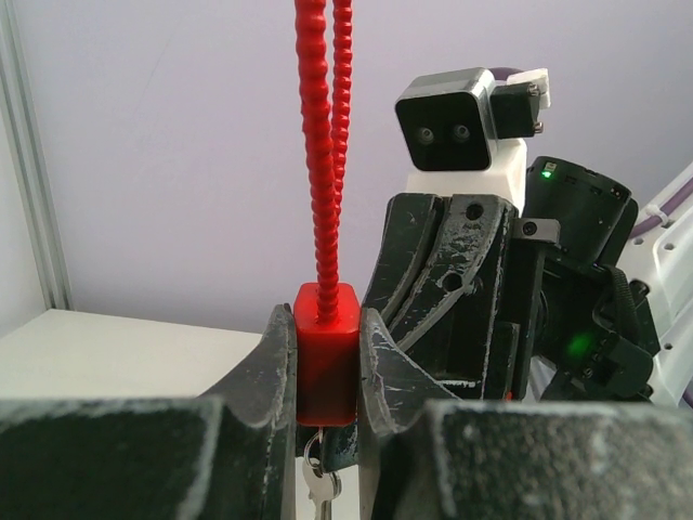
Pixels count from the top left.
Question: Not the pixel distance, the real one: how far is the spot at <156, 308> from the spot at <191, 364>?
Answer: The distance is about 0.199 meters.

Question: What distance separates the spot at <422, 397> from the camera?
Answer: 0.080 meters or so.

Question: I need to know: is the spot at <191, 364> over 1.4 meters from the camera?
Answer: No

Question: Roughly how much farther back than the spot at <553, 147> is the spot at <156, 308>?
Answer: Something like 0.176 meters.

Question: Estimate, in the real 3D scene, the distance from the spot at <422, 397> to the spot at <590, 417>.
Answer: Somewhere around 0.047 meters.

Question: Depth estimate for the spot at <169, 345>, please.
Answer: 0.682 meters.

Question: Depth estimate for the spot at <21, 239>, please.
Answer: Around 0.724 meters.

